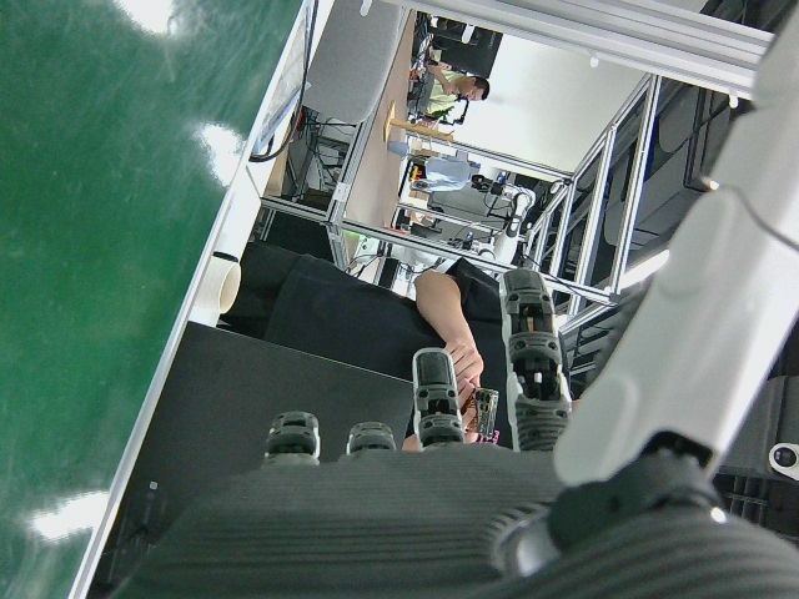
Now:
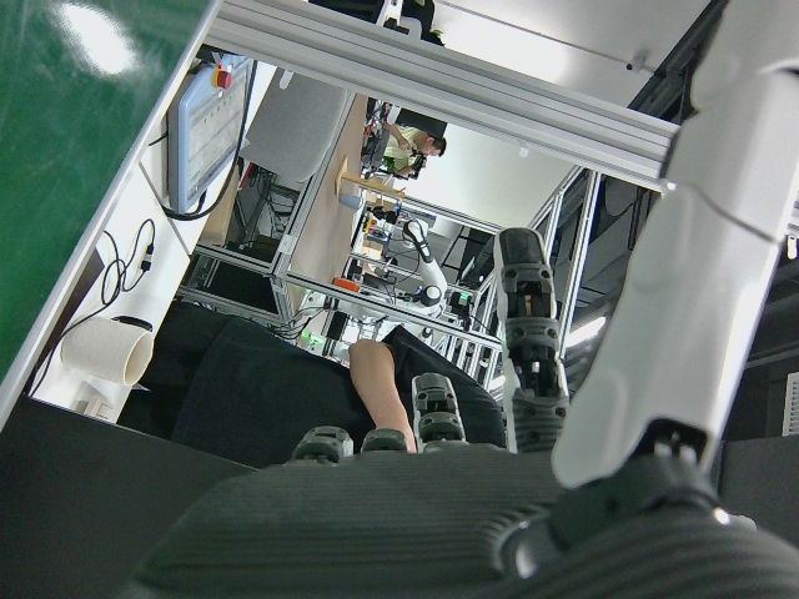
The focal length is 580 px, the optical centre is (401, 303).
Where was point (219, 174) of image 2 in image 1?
[285, 116]
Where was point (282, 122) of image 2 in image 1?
[337, 66]
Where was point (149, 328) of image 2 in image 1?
[236, 261]
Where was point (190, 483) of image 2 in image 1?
[299, 378]
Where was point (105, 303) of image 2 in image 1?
hidden
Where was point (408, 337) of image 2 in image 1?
[471, 269]
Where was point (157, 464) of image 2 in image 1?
[270, 363]
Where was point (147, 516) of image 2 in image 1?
[264, 406]
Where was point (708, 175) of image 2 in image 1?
moved
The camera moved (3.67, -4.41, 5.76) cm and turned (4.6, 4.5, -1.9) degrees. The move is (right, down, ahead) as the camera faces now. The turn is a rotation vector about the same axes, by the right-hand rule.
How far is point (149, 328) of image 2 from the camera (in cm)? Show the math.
In image 1: (236, 261)
Lens distortion: small
Without the rotation = (236, 261) rotated by (-4.6, -4.5, 1.9) degrees = (187, 301)
Shift in x = 187 - 149 = 38 px
Pixels from centre = 187 - 401 = -214 px
Depth = (focal length × move right - pixels from centre × move ahead) / shift = (580 × 3.67 - (-214) × 5.76) / 38 = (2128.6 - (-1232.64)) / 38 = 3361.24 / 38 = 88.5 cm
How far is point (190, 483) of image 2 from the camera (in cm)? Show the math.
In image 1: (299, 378)
Lens distortion: small
Without the rotation = (299, 378) rotated by (-4.6, -4.5, 1.9) degrees = (246, 423)
Shift in y = 423 - 483 = -60 px
Pixels from centre = 423 - 303 = 120 px
Depth = (focal length × move down - pixels from centre × move ahead) / shift = (580 × (-4.41) - 120 × 5.76) / (-60) = (-2557.8 - 691.2) / (-60) = -3249 / (-60) = 54.1 cm
